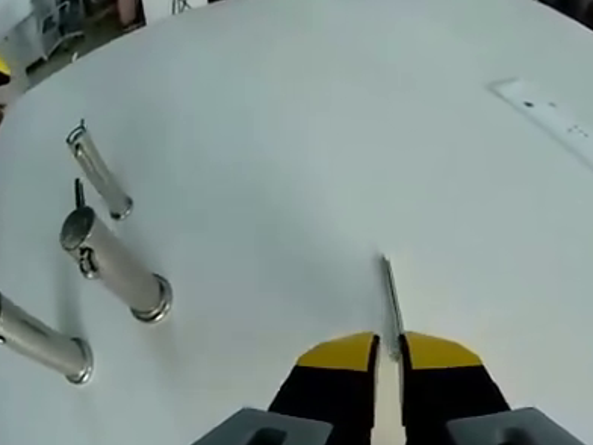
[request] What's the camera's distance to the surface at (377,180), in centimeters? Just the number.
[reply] 18.5
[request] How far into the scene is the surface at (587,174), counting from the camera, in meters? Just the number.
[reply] 0.169
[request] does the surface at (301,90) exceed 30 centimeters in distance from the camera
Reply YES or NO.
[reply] NO
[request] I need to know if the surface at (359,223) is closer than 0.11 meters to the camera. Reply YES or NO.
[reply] NO
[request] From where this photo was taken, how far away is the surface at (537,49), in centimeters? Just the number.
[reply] 30.4
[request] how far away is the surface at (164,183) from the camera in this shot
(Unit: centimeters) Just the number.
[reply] 20.1
